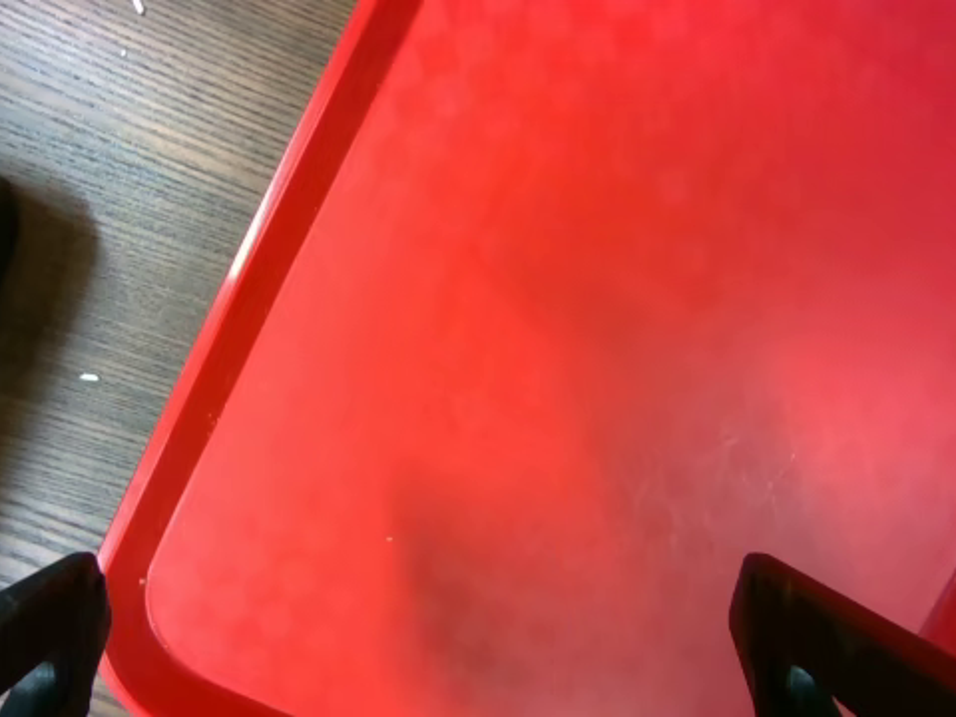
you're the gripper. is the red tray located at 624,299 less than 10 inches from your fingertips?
yes

